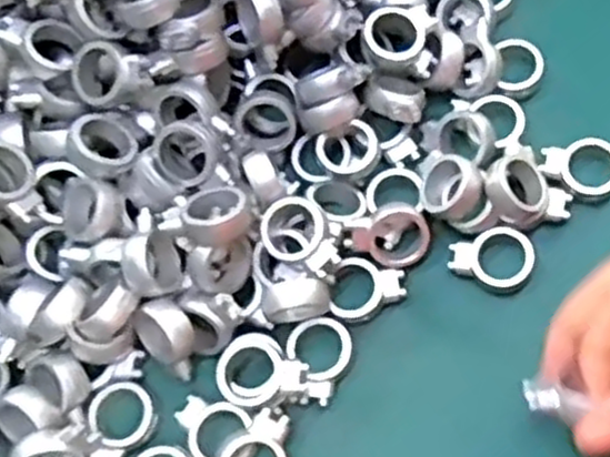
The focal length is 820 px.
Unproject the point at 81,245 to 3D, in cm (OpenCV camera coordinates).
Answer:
(-8.6, 0.7, 34.2)

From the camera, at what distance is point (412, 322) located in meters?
0.33

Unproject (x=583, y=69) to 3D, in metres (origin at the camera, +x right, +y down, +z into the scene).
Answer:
(0.127, -0.073, 0.360)

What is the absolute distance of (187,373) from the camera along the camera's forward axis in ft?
1.11

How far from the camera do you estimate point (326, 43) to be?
359mm

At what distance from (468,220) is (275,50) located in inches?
4.29

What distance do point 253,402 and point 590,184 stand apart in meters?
0.16

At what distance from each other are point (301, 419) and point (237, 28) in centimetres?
16.9

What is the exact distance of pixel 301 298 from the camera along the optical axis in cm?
31.8

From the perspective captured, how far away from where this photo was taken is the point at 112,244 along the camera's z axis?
33.8 centimetres

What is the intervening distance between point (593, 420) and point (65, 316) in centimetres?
20.0

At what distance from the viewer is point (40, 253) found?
1.192 ft

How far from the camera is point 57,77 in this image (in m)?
0.36

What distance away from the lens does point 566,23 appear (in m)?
0.37

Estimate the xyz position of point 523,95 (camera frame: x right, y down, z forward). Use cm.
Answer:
(9.6, -5.8, 35.0)

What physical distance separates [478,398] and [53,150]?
198 mm

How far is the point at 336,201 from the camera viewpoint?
353 mm

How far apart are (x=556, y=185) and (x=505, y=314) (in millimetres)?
59
